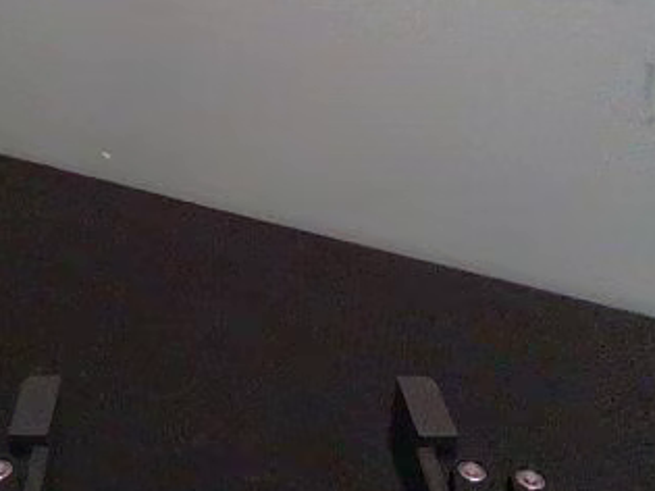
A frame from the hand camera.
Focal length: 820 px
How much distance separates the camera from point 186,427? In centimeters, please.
31.7 cm
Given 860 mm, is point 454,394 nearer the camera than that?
Yep
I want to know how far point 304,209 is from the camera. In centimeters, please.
43.0 cm
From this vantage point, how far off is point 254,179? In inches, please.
16.9 in
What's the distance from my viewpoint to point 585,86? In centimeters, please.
36.3 cm
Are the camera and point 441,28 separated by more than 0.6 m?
Nope
